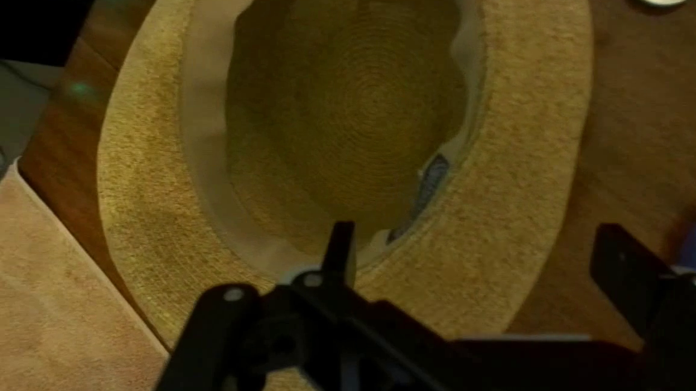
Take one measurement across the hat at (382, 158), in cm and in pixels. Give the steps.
Actual span ≈ 27.0 cm
Opposite edges: (98, 158), (576, 158)
Span in the image = 576 − 98 = 478 px
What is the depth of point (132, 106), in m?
0.260
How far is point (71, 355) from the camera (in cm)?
43.1
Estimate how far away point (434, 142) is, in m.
0.311
